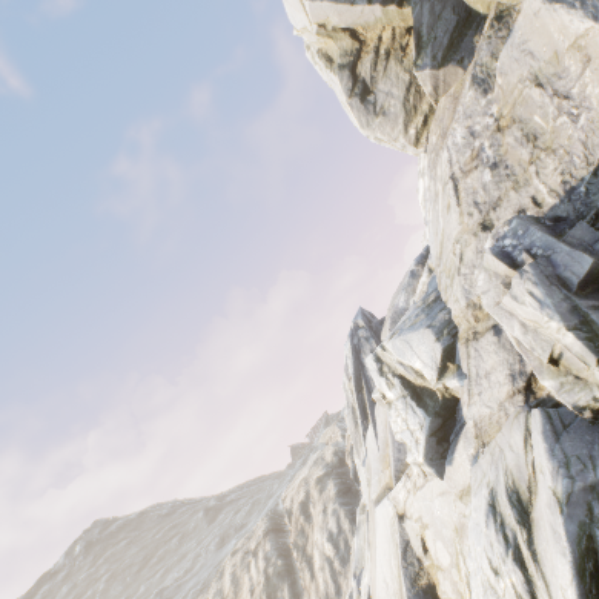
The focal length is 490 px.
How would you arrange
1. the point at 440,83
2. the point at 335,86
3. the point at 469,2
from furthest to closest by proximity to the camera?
the point at 335,86
the point at 440,83
the point at 469,2

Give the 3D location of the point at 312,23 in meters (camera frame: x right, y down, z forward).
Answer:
(0.59, -9.25, 17.37)

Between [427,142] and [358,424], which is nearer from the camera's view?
[427,142]

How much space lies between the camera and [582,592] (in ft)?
20.8

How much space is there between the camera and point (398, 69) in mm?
17312

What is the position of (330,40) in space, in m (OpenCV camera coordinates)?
(1.34, -9.62, 19.11)

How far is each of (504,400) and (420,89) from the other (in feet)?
38.5

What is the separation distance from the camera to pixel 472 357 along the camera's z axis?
1213 centimetres

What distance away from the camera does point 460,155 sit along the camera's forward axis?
44.8 ft

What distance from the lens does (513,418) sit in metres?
10.3

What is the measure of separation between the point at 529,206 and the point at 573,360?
4161 millimetres

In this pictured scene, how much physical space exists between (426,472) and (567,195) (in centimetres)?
905

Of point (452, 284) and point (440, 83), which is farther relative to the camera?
point (440, 83)

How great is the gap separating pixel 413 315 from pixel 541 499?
8.65 m

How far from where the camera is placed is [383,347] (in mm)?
16614

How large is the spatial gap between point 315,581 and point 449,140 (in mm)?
25595

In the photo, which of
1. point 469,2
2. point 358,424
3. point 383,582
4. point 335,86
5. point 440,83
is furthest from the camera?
point 358,424

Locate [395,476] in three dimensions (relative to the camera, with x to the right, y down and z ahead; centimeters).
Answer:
(356, 648, 1715)

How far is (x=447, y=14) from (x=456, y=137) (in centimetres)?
375

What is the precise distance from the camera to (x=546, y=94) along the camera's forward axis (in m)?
10.2

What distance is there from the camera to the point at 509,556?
8.34m

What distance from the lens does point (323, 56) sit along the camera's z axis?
2025 cm

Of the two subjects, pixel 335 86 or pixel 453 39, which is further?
pixel 335 86
